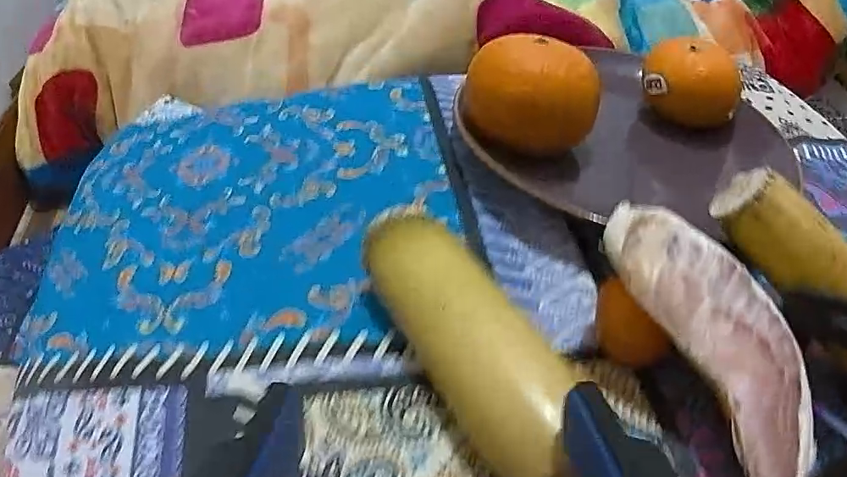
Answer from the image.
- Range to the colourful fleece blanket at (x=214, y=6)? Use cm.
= 47.5
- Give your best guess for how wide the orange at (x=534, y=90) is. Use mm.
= 64
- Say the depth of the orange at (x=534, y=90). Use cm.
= 22.1
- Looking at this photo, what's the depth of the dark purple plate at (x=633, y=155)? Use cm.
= 26.4
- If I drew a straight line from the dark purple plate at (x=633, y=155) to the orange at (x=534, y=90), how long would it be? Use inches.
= 3.1
